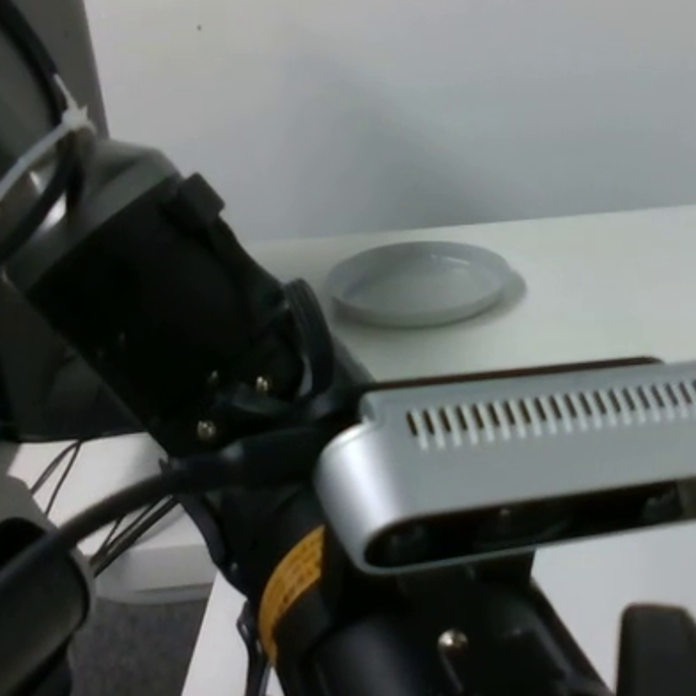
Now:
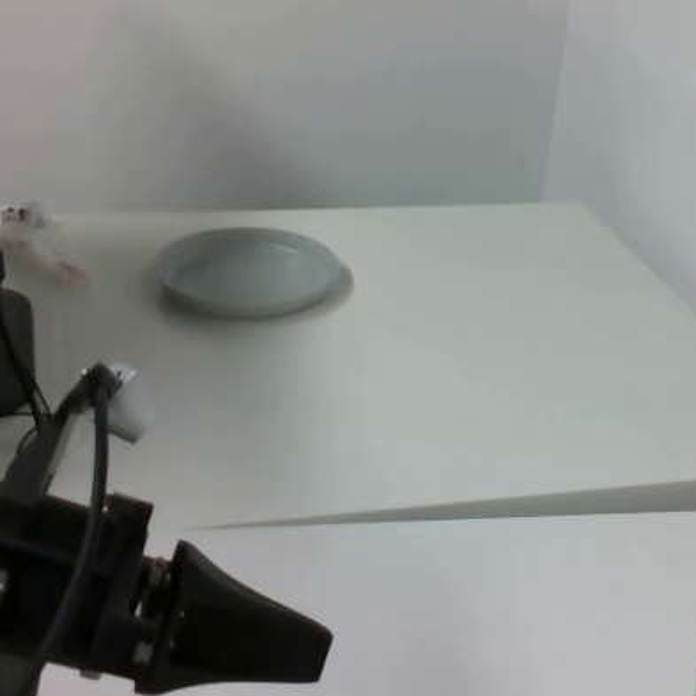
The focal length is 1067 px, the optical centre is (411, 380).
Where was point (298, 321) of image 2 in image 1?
[468, 327]
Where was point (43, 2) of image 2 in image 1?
[225, 46]
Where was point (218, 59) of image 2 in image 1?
[392, 86]
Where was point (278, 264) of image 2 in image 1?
[448, 274]
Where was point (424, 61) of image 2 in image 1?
[600, 67]
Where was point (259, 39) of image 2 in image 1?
[431, 62]
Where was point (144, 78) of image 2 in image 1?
[321, 111]
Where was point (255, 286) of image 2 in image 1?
[426, 296]
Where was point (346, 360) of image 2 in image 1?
[517, 362]
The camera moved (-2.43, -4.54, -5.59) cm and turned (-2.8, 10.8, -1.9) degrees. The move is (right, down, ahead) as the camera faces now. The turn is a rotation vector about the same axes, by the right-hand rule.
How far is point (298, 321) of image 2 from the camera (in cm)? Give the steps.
In image 1: (468, 327)
Lens distortion: small
With the camera's turn undone = (468, 327) rotated by (2.8, -10.8, 1.9) degrees = (268, 272)
Parallax in y = 272 - 321 = -49 px
Pixels from centre = 272 - 380 = -108 px
Depth = (focal length × move down - pixels from centre × move ahead) / parallax = (1067 × (-4.54) - (-108) × (-5.59)) / (-49) = (-4844.18 - 603.72) / (-49) = -5447.9 / (-49) = 111.2 cm
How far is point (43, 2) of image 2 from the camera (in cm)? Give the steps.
In image 1: (225, 46)
Lens distortion: small
With the camera's turn undone = (225, 46) rotated by (2.8, -10.8, 1.9) degrees = (16, -42)
Parallax in y = -42 - 2 = -44 px
Pixels from centre = -42 - 380 = -422 px
Depth = (focal length × move down - pixels from centre × move ahead) / parallax = (1067 × (-4.54) - (-422) × (-5.59)) / (-44) = (-4844.18 - 2358.98) / (-44) = -7203.16 / (-44) = 163.7 cm
